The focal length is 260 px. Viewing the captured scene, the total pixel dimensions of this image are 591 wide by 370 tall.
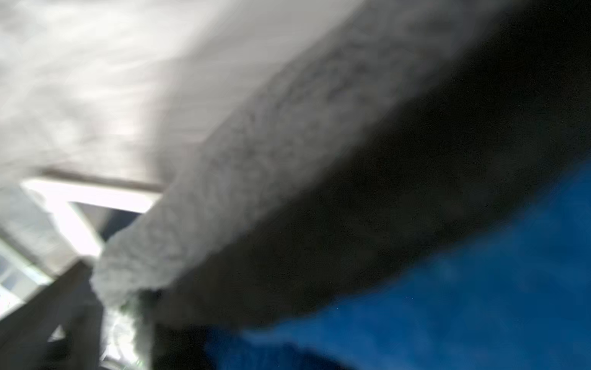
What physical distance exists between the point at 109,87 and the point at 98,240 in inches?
3.00

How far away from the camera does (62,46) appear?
57mm

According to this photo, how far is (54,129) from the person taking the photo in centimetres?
7.9

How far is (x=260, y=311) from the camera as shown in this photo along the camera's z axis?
0.061 metres

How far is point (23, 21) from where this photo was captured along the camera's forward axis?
55 mm

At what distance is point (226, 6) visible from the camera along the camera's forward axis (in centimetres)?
4.4

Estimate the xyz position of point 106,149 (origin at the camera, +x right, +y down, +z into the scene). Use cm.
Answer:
(-6.2, -1.1, 7.8)

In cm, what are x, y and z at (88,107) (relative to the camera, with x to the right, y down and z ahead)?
(-6.0, -2.1, 6.8)

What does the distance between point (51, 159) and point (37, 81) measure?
0.122 ft

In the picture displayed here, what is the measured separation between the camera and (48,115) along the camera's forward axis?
7.5 centimetres

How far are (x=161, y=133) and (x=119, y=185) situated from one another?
0.116ft

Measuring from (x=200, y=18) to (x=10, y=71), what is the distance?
6.9 cm

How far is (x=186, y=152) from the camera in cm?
7.0

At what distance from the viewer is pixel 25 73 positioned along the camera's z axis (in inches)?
2.58

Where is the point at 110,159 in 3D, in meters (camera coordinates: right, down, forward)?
(-0.063, -0.008, 0.081)

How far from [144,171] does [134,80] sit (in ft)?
0.101

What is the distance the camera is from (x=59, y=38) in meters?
0.055

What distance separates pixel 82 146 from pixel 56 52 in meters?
0.032
